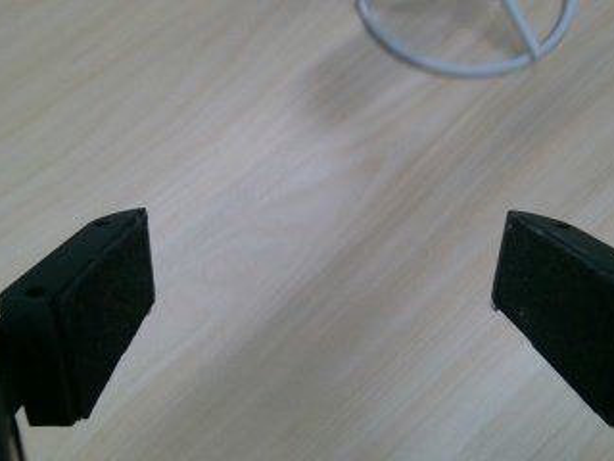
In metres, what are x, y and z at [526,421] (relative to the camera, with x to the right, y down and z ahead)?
(0.101, 0.088, 0.193)

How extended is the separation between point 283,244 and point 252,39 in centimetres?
14.0

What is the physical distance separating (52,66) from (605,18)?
0.35m

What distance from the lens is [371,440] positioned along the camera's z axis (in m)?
0.19

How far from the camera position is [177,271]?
221 millimetres

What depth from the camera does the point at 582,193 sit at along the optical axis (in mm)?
229

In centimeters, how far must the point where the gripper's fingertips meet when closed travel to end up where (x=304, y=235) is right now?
11.4

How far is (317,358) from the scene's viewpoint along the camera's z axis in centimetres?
20.5

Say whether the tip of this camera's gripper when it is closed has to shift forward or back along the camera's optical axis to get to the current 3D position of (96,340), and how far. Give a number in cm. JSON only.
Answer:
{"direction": "back", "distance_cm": 3.9}

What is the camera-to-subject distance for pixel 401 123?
0.24 meters

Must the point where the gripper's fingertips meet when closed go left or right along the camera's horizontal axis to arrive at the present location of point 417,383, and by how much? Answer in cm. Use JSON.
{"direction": "right", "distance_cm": 4.6}

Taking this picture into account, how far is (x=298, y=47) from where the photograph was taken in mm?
265

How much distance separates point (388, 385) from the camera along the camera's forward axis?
0.20 m

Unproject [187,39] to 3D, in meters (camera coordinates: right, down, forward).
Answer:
(-0.079, -0.125, 0.269)

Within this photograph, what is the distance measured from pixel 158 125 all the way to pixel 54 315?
20.8cm

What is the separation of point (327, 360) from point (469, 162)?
5.28 inches

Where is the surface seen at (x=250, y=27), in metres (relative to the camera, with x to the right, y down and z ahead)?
(-0.037, -0.132, 0.271)

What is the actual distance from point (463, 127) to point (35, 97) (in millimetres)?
265

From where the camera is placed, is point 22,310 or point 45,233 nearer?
point 22,310

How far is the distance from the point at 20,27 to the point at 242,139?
7.18 inches

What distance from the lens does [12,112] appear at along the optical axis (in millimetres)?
255

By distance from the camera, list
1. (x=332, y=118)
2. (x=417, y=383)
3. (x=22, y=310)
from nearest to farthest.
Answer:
(x=22, y=310) → (x=417, y=383) → (x=332, y=118)

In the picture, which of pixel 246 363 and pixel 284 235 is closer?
pixel 246 363

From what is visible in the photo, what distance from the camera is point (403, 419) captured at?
19.5 centimetres

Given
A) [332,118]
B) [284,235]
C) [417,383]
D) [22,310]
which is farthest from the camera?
[332,118]

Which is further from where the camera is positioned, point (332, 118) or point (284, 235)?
point (332, 118)

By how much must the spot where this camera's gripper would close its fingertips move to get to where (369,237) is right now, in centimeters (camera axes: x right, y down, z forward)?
(2.6, 0.2, 11.2)
